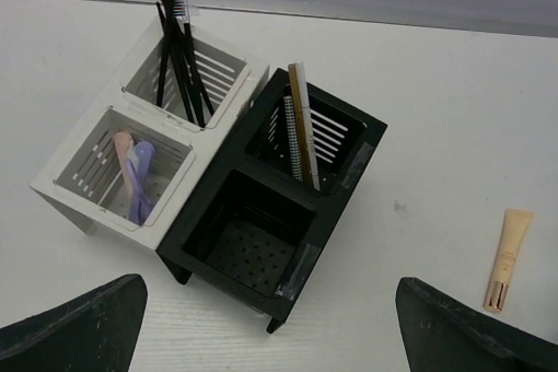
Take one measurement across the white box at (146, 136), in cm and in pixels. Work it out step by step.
Real size ≈ 22.4 cm
Endpoints: (84, 230), (213, 36)
Size in pixels = sqrt((213 - 84)^2 + (230 - 36)^2) = 233 px
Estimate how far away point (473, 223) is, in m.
0.48
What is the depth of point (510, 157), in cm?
51.3
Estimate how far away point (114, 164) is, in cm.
38.7
